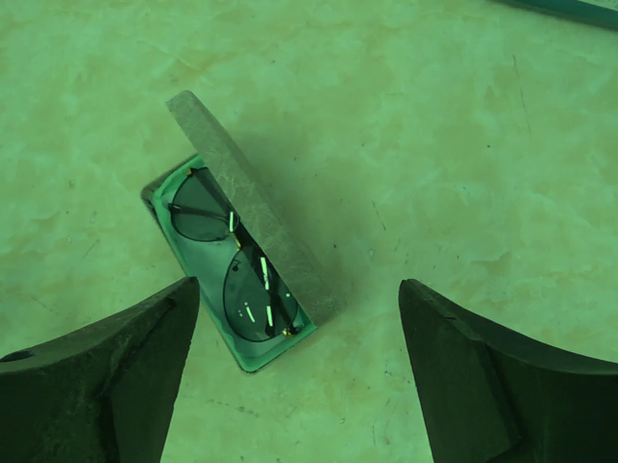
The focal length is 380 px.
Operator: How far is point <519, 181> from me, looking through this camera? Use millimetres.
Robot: About 271 millimetres.
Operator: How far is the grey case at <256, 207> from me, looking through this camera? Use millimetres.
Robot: About 200 millimetres.
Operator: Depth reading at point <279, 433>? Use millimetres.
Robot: About 253 millimetres.
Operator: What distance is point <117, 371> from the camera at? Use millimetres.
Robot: About 85 millimetres.
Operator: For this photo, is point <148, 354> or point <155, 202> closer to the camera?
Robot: Point <148, 354>.
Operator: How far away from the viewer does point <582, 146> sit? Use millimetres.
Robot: About 271 millimetres.
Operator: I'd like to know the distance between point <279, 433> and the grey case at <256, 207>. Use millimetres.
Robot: About 158 millimetres.
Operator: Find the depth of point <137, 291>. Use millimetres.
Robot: About 286 millimetres.
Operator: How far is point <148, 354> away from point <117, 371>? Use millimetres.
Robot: About 17 millimetres.
